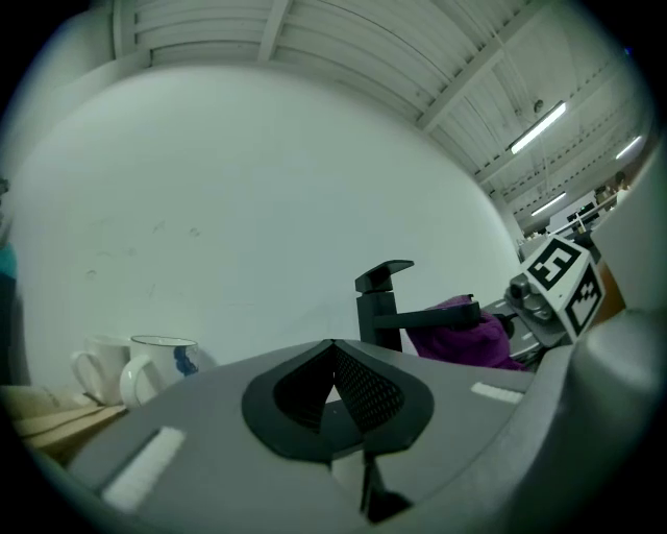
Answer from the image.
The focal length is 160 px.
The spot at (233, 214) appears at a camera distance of 9.0 in.
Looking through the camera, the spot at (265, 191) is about 10.6 in away.
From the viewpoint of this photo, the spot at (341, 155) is 16.4 in away.
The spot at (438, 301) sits 14.2 in from the camera.
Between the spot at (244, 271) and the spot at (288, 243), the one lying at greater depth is the spot at (288, 243).
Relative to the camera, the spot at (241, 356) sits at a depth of 6.7 in.
